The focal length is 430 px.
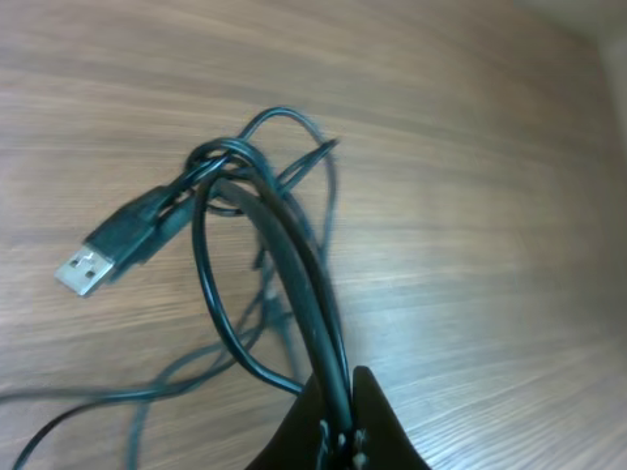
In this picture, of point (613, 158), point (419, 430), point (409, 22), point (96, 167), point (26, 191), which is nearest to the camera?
point (26, 191)

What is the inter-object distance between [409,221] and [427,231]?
25mm

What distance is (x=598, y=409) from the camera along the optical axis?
20.43 inches

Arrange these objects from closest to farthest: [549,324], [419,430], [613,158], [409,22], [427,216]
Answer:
[419,430], [427,216], [409,22], [549,324], [613,158]

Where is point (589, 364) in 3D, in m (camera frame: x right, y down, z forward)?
(0.362, 0.171, 0.524)

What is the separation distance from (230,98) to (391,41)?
0.672 ft

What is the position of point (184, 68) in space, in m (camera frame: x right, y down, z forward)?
(-0.090, -0.117, 0.304)

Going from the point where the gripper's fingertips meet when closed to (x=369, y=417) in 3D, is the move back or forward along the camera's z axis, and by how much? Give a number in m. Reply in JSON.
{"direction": "back", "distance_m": 0.027}

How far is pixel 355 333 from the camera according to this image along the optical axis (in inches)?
13.28

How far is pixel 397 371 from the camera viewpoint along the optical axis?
35.3cm

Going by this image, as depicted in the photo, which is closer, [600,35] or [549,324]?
[549,324]

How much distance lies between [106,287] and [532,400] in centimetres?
43.5

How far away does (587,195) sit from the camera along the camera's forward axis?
2.000 ft

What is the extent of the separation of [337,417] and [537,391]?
0.476 meters

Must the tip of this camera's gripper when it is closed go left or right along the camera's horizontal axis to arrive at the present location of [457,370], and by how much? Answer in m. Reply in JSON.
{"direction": "right", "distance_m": 0.131}

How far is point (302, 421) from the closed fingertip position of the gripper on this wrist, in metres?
0.029

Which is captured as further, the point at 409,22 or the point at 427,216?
the point at 409,22

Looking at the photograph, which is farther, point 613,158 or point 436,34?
point 613,158

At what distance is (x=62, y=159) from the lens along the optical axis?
25.3cm

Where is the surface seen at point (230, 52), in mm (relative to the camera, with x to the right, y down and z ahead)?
(-62, -138, 325)

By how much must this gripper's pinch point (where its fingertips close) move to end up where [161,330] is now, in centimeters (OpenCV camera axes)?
(-9.8, 2.4, 16.8)

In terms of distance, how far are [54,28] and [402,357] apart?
0.339m

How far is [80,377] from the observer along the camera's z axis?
0.237 metres

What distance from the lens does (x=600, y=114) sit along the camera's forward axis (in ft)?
2.279

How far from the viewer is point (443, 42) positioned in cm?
48.0

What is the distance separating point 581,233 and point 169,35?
57.7cm

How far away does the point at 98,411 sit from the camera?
0.782 ft
